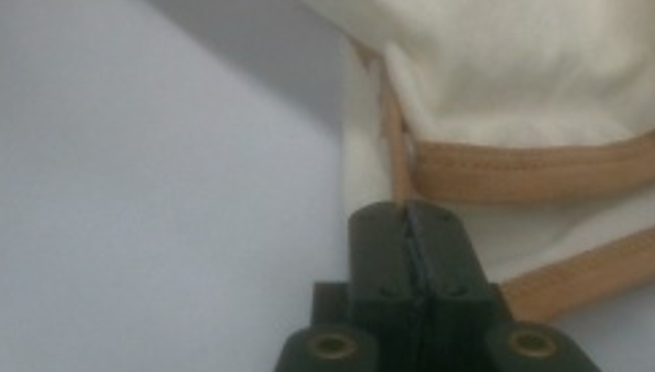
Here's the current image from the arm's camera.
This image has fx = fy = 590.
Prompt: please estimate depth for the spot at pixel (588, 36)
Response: 136 millimeters

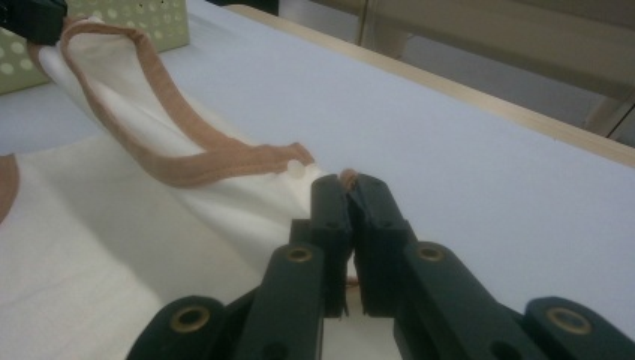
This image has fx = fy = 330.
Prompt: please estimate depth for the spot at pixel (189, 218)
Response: 215 millimeters

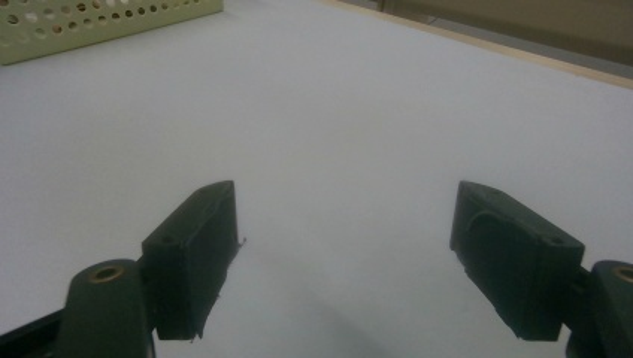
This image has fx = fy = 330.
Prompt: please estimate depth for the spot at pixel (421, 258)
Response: 169 millimeters

